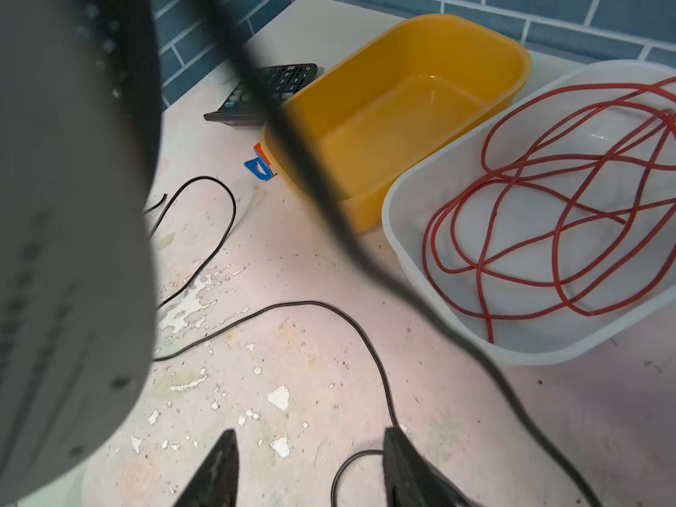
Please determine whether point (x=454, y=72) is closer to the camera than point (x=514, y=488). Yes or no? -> no
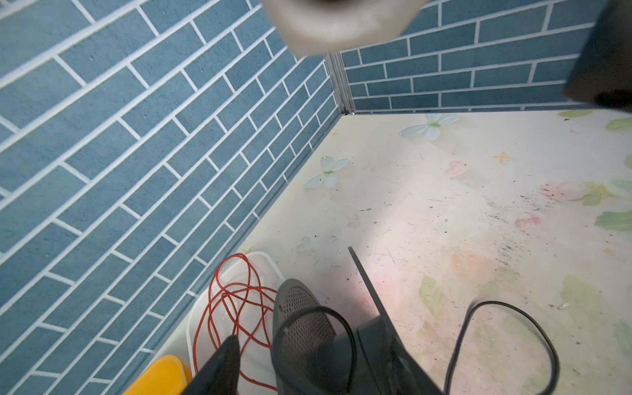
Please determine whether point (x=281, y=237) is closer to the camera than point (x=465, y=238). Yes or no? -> no
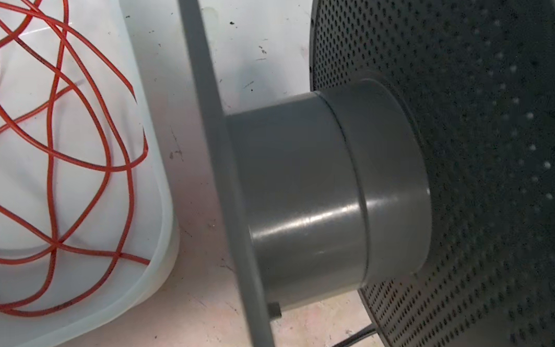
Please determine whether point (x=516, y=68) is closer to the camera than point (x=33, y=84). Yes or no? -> yes
